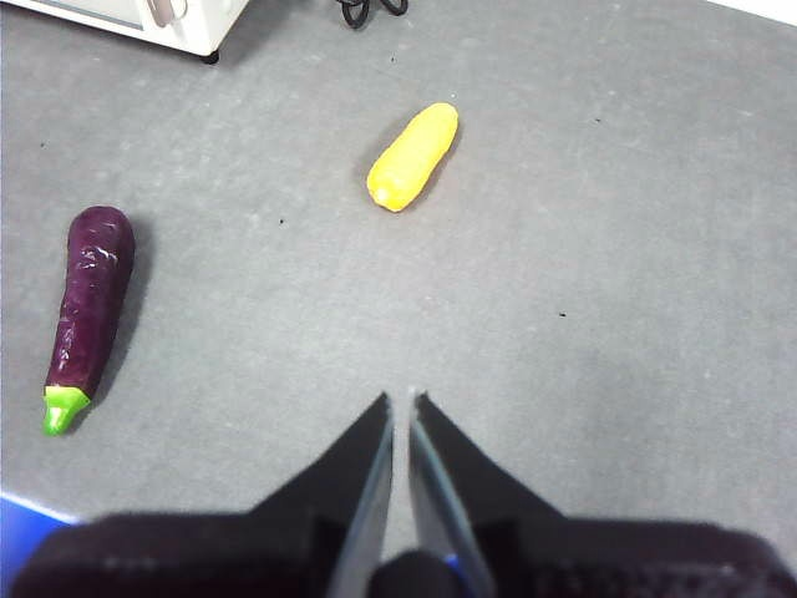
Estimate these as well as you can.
[request] Let me know the depth of the table at (622,248). Answer in m.
[reply] 0.509
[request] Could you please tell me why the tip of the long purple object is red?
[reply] The tip of the long purple object is actually bright green, not red.
[request] What's the range from the camera to the yellow lemon-like fruit at (415,157) in m?
[reply] 0.478
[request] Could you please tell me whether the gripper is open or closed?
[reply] Nearly fully closed
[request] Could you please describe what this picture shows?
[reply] A robot gripper is above a grey surface holding a toy-like eggplant and a yellow elongated object, with part of a white appliance at the top left.
[request] In the real world, how wide is the yellow lemon-like fruit at (415,157) in m?
[reply] 0.043
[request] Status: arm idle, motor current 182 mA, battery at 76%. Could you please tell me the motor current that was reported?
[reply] The reported motor current is 182 mA.
